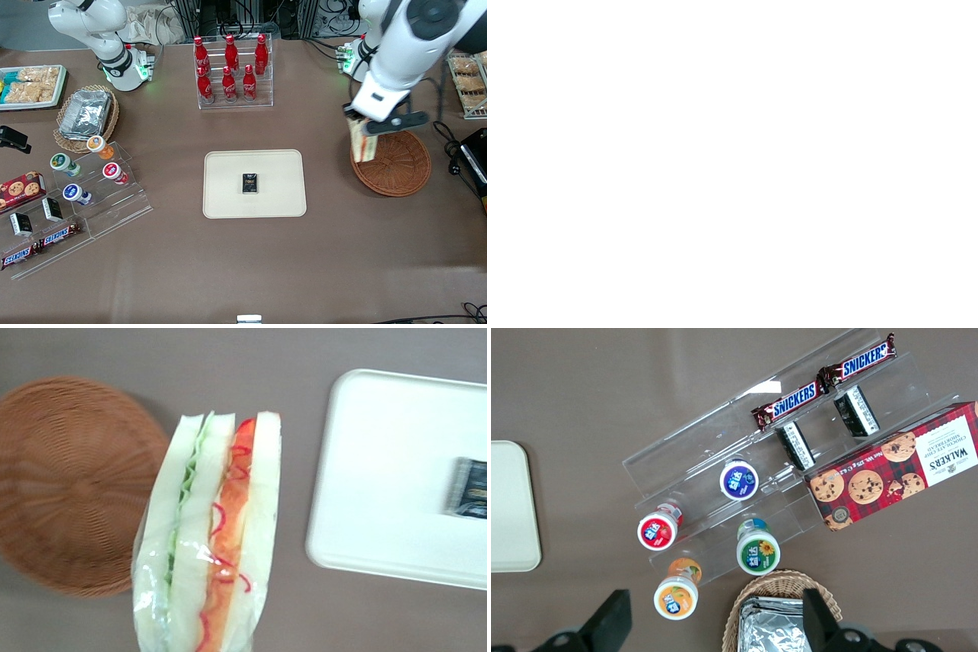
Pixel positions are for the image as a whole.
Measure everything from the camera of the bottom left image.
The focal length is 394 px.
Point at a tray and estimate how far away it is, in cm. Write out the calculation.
Location: (392, 490)
Opposite edges: (433, 582), (458, 382)
Apparent size = sqrt((458 - 433)**2 + (582 - 382)**2) = 202 px
Actual size ~ 26.7 cm
Depth = focal length * actual size / apparent size = 394 * 26.7 / 202 = 52.1 cm
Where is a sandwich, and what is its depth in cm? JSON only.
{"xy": [211, 561], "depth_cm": 12.7}
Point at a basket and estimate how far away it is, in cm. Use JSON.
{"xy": [59, 484], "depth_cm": 55.9}
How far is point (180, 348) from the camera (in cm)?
50.9
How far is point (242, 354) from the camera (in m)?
0.50
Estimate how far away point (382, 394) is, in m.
0.50
